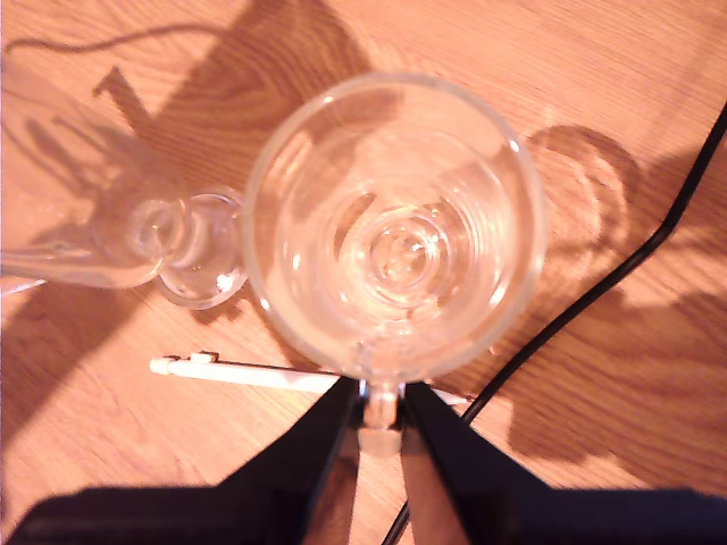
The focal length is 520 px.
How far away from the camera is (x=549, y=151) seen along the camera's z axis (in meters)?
0.21

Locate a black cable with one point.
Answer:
(581, 305)

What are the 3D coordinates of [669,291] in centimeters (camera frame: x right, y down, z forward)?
(11.0, 0.7, 19.1)

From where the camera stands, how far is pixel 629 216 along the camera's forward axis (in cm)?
19.6

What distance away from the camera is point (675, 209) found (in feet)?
0.63

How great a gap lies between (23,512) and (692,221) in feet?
1.14

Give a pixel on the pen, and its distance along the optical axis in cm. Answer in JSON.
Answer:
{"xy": [244, 372], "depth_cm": 23.6}

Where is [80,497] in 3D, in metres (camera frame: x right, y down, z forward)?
(-0.032, 0.025, 0.057)

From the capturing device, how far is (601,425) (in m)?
0.20

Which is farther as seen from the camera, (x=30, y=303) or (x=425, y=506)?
(x=30, y=303)

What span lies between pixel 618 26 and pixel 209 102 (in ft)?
0.60

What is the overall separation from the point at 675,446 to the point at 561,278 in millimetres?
72

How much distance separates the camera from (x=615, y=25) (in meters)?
0.20

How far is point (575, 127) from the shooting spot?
0.20 metres

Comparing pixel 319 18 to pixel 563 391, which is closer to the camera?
pixel 563 391

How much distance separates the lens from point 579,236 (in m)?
0.20

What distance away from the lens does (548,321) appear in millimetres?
203

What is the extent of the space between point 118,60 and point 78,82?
0.03m

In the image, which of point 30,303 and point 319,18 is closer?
point 319,18
